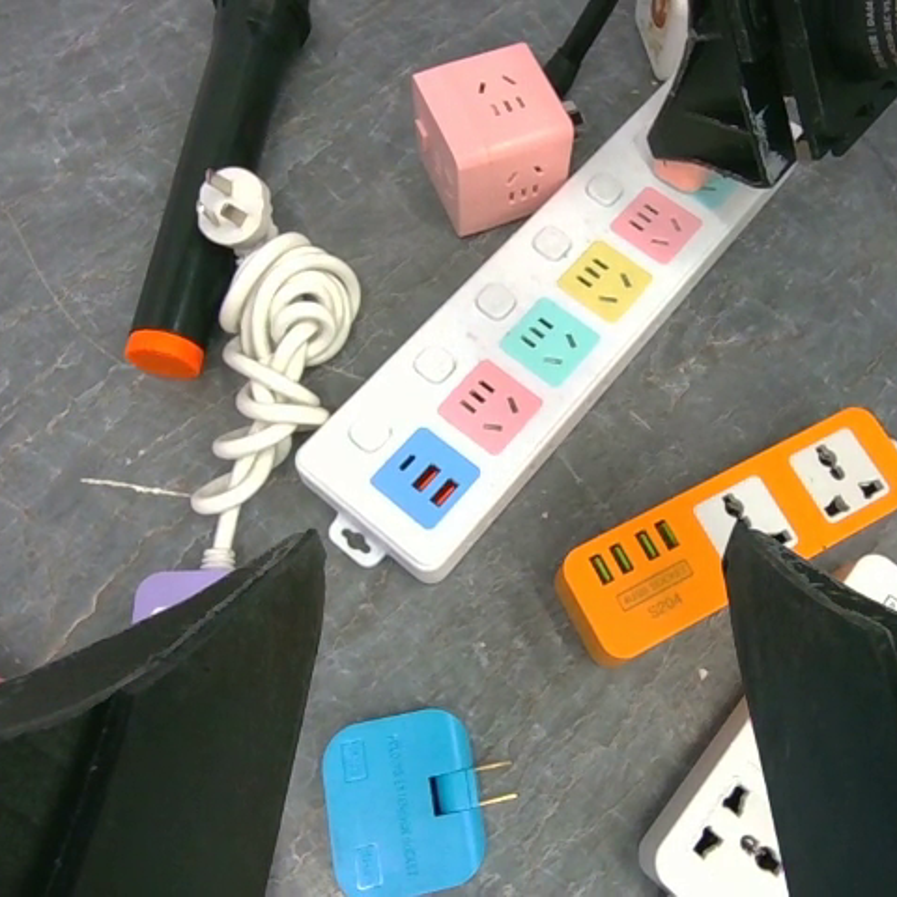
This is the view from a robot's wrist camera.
Question: Please find the distance between the blue adapter and the gripper's fingertips.
Answer: Close to 20 cm.

